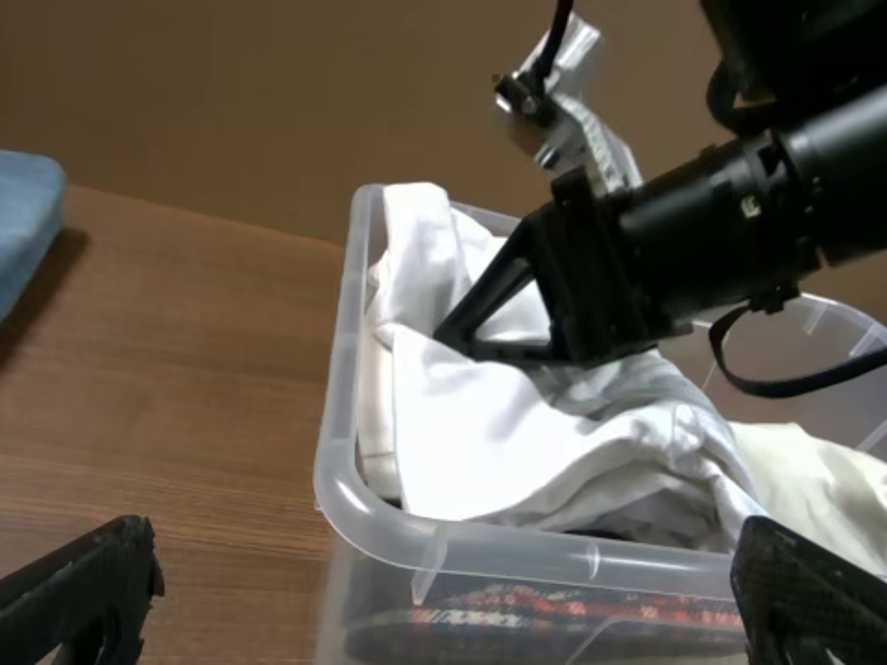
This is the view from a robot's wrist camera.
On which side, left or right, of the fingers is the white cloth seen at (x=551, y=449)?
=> Right
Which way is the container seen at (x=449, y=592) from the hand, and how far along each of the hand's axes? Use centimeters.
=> Right 0.1 cm, down 6.4 cm, forward 4.6 cm
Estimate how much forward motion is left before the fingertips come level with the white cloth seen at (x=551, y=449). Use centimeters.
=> 9.4 cm
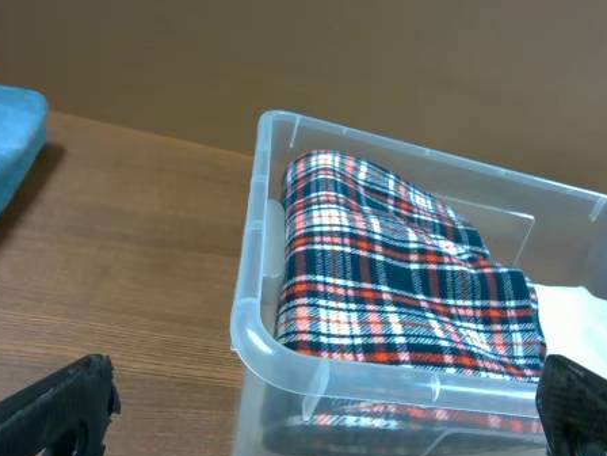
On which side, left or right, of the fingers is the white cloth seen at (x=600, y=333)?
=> Right
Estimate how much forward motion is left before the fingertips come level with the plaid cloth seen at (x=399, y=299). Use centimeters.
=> 13.1 cm
